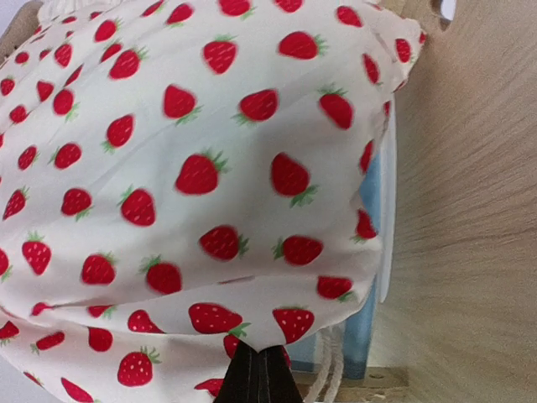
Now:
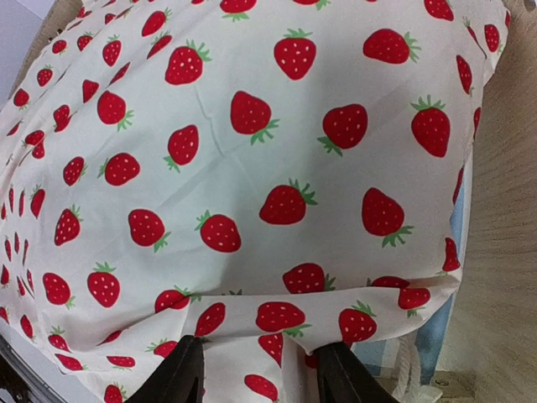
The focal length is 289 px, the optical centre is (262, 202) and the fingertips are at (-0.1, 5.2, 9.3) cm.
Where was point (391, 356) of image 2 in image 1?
[321, 352]
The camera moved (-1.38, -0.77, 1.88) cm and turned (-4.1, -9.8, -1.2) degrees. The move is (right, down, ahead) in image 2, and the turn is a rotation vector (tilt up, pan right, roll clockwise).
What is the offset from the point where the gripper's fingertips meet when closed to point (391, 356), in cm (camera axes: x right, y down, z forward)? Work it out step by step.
In image 1: (321, 352)
Lens distortion: too large to triangulate
Depth ≈ 15.6 cm
Right of the camera ≈ 8.3 cm
Down from the camera ≈ 10.0 cm
Offset = (right, down, depth) − fingertips = (8.3, 10.0, 15.6) − (-0.1, 5.2, 9.3) = (8.4, 4.8, 6.3) cm
Is that point where the fingertips would close? no
